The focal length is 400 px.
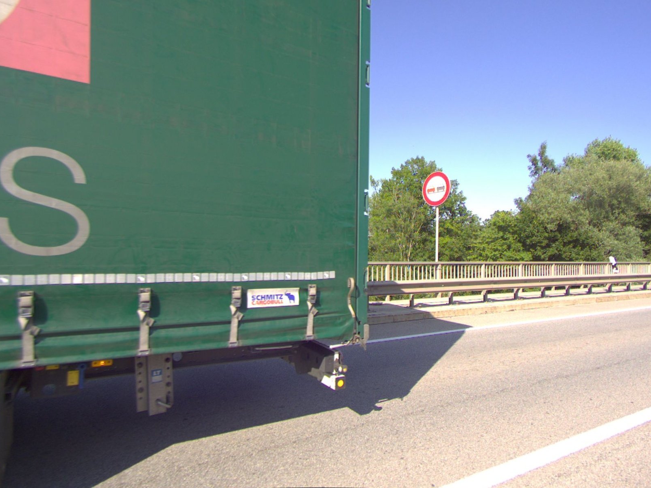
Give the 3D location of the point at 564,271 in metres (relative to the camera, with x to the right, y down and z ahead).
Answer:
(7.26, 0.82, 12.28)

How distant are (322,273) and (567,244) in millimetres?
42564

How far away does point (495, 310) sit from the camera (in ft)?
32.2

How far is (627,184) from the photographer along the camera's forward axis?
3683 cm

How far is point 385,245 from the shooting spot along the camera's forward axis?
3335mm

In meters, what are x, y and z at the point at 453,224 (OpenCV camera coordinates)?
(20.11, -2.90, 63.49)

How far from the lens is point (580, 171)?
38.8m

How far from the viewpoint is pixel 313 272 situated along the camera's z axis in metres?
2.98

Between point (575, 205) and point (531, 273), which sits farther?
point (575, 205)

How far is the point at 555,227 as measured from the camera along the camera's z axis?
4184 cm

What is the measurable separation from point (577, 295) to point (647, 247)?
116 ft

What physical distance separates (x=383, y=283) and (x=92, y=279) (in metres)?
2.11

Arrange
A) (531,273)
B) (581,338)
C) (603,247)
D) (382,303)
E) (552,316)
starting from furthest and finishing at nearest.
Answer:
(603,247) > (531,273) > (552,316) > (581,338) > (382,303)

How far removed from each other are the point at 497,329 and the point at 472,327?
462 mm

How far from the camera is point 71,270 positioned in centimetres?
215

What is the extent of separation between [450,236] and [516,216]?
20.2 metres

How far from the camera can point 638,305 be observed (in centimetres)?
1114

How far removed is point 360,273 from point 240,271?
3.34 ft

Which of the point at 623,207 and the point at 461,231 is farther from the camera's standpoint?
the point at 461,231

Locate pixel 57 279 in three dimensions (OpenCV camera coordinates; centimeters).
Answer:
(-141, 18, 208)

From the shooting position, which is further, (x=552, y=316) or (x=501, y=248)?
(x=501, y=248)

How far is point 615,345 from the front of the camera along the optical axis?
6.46 m

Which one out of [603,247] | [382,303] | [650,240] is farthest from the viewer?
[603,247]
